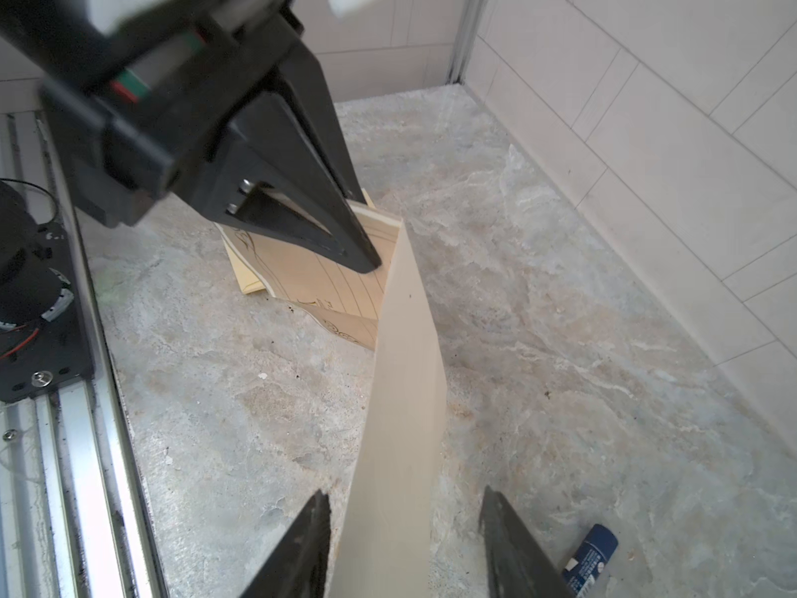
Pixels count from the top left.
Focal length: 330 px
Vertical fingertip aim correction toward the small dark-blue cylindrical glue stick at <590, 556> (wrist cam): Down.
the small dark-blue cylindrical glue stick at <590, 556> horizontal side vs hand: Right.
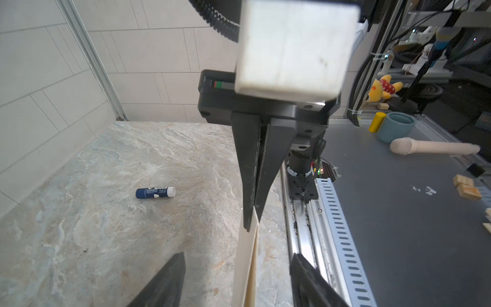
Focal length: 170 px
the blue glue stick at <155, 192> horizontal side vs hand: Left.
